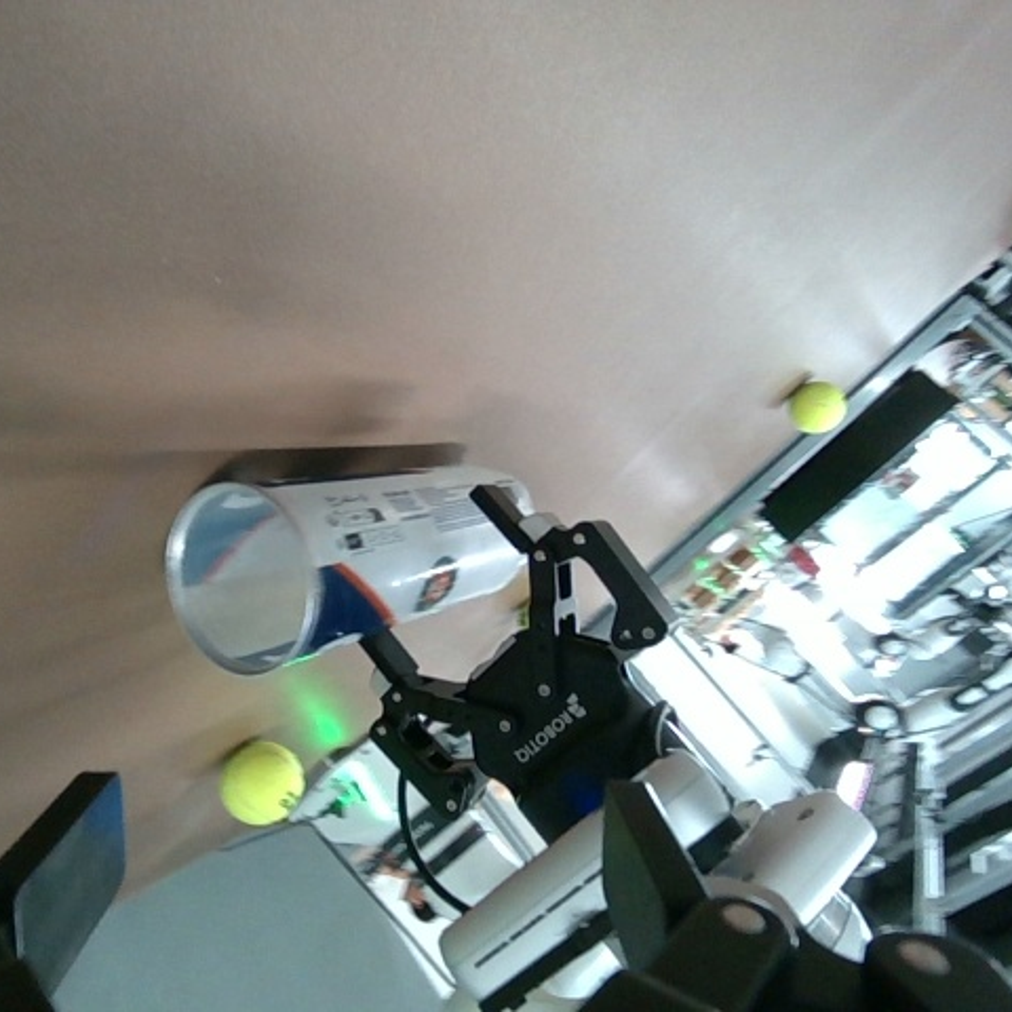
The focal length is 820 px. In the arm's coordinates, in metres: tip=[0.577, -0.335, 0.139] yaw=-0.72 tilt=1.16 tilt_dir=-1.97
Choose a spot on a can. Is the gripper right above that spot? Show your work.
Can: pixel (388, 570)
Where the gripper would land: (35, 347)
Gap right in the image ≈ 0.063 m
Gap up in the image ≈ -0.142 m
Image right, in the arm's axes = (cos(yaw), sin(yaw)) = (cos(-0.72), sin(-0.72)) = (0.752, -0.659)
Image up, in the arm's axes = (-sin(yaw), cos(yaw)) = (0.659, 0.752)
Move = gap right × image right + gap up × image up = 0.063 × (0.752, -0.659) + (-0.142) × (0.659, 0.752) = (-0.046, -0.148) m
Target = tip + move = (0.577, -0.335) + (-0.046, -0.148) = (0.531, -0.483) m
Length of the move = √((-0.046)² + (-0.148)²) = 0.155 m
Lined up (within 0.02 m)? 0.155 ≥ 0.02, so no
